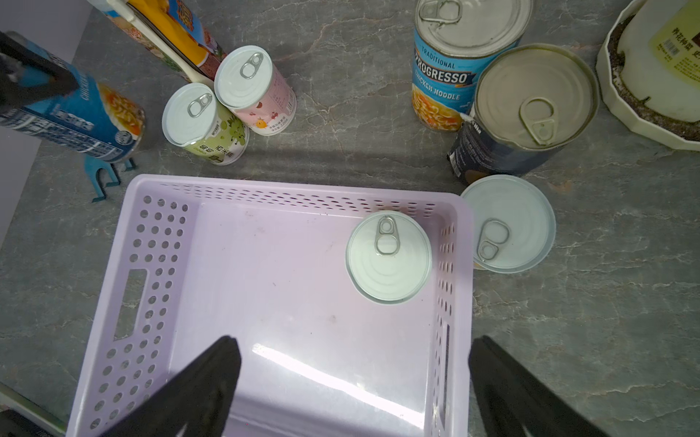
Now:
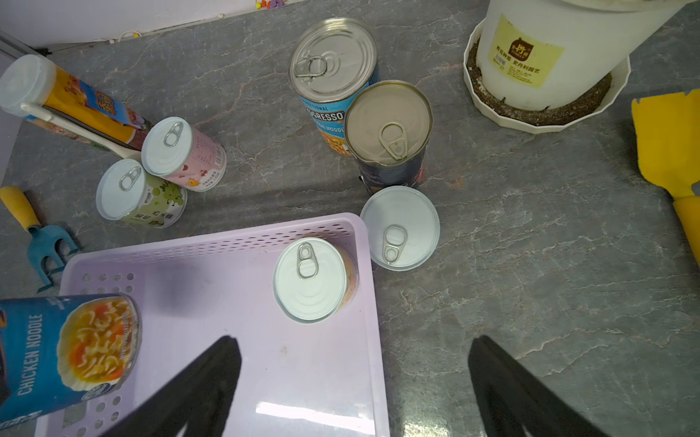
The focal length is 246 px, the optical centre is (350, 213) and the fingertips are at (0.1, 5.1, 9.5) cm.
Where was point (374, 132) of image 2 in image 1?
[514, 105]
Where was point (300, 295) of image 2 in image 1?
[374, 271]
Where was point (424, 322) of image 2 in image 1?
[493, 330]
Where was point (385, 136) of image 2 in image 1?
[528, 112]
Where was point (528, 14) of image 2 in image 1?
out of view
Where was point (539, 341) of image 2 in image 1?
[626, 382]
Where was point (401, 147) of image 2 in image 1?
[548, 130]
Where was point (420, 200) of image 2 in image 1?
[536, 198]
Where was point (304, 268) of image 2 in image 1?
[383, 244]
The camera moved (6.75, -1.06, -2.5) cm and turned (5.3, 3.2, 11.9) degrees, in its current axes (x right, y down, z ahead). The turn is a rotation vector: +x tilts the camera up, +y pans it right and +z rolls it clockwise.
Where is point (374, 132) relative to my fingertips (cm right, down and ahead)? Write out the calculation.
Same point in image 1: (514, 105)
Lens distortion: small
Without the rotation = (514, 105) rotated by (-5.3, -3.2, -11.9) degrees = (468, 106)
Disparity in x = 468 - 374 = 94 px
Pixels from centre = 468 - 350 = 118 px
Depth = (focal length * move right - pixels from centre * move ahead) / disparity = (246 * 6.75 - 118 * (-2.5)) / 94 = (1660.5 - (-295)) / 94 = 1955.5 / 94 = 20.8 cm
Right of the camera ~ 2.0 cm
Down from the camera ~ -6.4 cm
From the fingertips = (right, down, depth) - fingertips = (2.0, -6.4, 20.8) - (0.1, 5.1, 9.5) = (1.9, -11.5, 11.3) cm
Between the fingers? no
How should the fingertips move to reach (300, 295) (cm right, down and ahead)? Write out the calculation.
Same point in image 1: (374, 271)
Lens distortion: small
Without the rotation = (374, 271) rotated by (-5.3, -3.2, -11.9) degrees = (375, 290)
Disparity in x = 375 - 300 = 75 px
Pixels from centre = 375 - 350 = 25 px
Depth = (focal length * move right - pixels from centre * move ahead) / disparity = (246 * 6.75 - 25 * (-2.5)) / 75 = (1660.5 - (-62.5)) / 75 = 1723 / 75 = 23.0 cm
Right of the camera ~ -4.6 cm
Down from the camera ~ 7.2 cm
From the fingertips = (right, down, depth) - fingertips = (-4.6, 7.2, 23.0) - (0.1, 5.1, 9.5) = (-4.7, 2.1, 13.5) cm
Between the fingers? no
